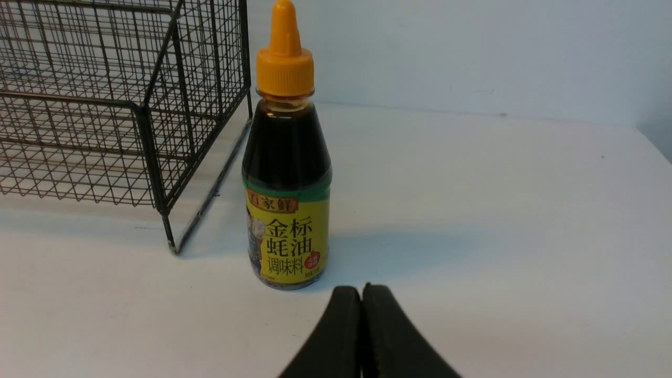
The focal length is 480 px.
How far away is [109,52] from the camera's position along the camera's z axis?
23.03 inches

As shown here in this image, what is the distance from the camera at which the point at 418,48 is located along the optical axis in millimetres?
550

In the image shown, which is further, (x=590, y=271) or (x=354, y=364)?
(x=590, y=271)

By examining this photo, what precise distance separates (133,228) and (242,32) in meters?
0.247

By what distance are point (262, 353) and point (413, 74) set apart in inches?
14.94

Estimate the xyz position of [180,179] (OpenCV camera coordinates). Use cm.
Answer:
(-13.5, -1.5, 38.9)

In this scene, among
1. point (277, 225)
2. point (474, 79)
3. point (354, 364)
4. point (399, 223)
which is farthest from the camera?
point (474, 79)

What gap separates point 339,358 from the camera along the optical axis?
0.082m

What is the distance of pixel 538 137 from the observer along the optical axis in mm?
556

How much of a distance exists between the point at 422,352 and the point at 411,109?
535 mm

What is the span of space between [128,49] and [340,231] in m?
0.352

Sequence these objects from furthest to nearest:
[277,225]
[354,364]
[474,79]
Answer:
[474,79] > [277,225] > [354,364]

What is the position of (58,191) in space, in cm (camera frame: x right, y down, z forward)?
(-26.9, -0.6, 44.7)

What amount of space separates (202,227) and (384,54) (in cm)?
29.4

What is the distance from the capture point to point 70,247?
0.392m

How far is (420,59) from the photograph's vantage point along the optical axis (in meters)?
0.557

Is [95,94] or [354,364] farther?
[95,94]

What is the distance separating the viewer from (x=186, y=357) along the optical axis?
319mm

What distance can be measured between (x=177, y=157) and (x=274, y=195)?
14.2cm

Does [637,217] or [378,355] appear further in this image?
[637,217]

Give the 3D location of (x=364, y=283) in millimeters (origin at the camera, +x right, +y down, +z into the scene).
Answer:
(15, 68, 376)

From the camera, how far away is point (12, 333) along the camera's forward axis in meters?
0.327

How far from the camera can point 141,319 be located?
341 millimetres
